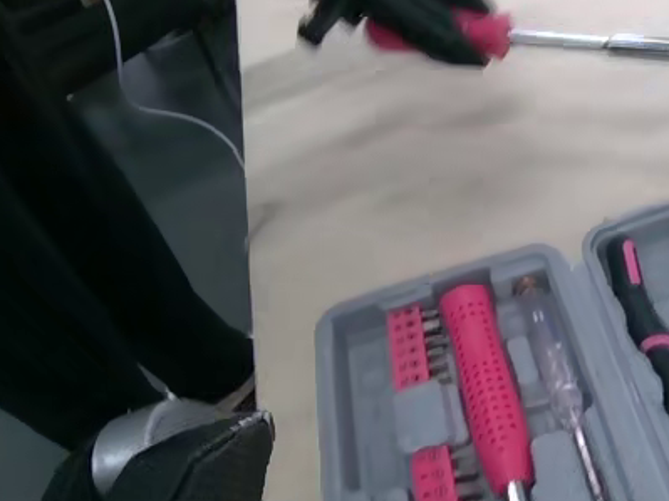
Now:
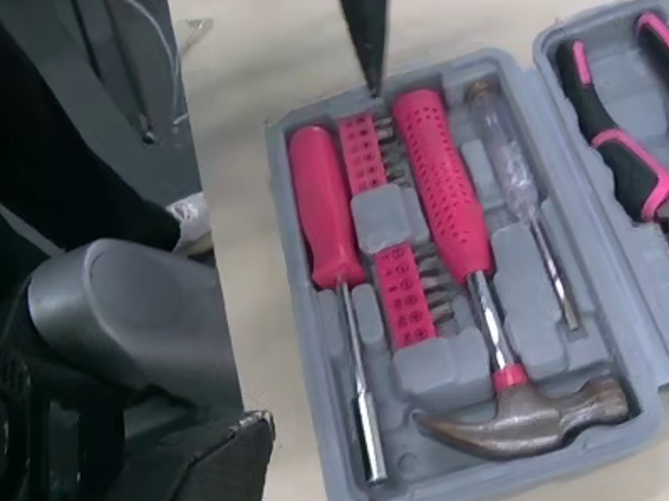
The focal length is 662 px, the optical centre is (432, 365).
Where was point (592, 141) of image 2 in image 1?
[641, 345]
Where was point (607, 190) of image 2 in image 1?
[656, 400]
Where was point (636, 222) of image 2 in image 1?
out of view
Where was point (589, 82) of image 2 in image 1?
[638, 283]
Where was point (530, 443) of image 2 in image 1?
out of view
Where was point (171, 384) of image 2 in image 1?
out of view
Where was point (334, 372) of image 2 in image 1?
out of view
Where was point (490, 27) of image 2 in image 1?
[542, 218]
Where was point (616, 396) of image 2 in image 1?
out of view
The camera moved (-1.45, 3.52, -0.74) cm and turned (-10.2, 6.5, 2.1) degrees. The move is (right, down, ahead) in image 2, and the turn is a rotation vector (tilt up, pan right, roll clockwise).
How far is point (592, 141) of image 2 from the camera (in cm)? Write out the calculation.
Match in image 1: (641, 345)
Lens distortion: small
With the camera's turn undone = (641, 345) rotated by (10.2, -6.5, -2.1) degrees = (561, 221)
Disparity in y = 221 - 141 = 80 px
Pixels from centre = 221 - 365 = -144 px
Depth = (focal length × move down - pixels from centre × move ahead) / disparity = (662 × 3.52 - (-144) × (-0.74)) / 80 = (2330.24 - 106.56) / 80 = 2223.68 / 80 = 27.8 cm
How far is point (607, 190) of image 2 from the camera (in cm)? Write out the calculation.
Match in image 1: (656, 400)
Lens distortion: small
With the camera's turn undone = (656, 400) rotated by (10.2, -6.5, -2.1) degrees = (575, 276)
Disparity in y = 276 - 190 = 86 px
Pixels from centre = 276 - 365 = -89 px
Depth = (focal length × move down - pixels from centre × move ahead) / disparity = (662 × 3.52 - (-89) × (-0.74)) / 86 = (2330.24 - 65.86) / 86 = 2264.38 / 86 = 26.3 cm
